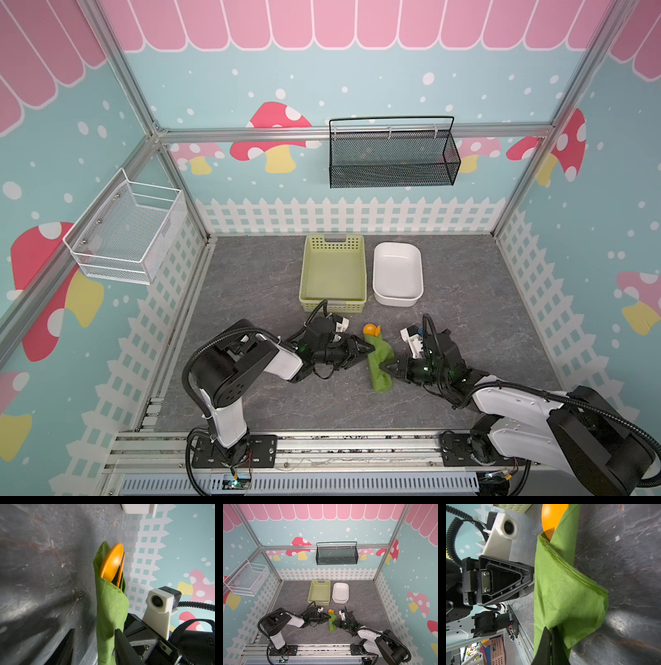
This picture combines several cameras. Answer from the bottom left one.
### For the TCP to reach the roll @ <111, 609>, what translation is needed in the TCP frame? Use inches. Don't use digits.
one inch right, one inch up, zero inches forward

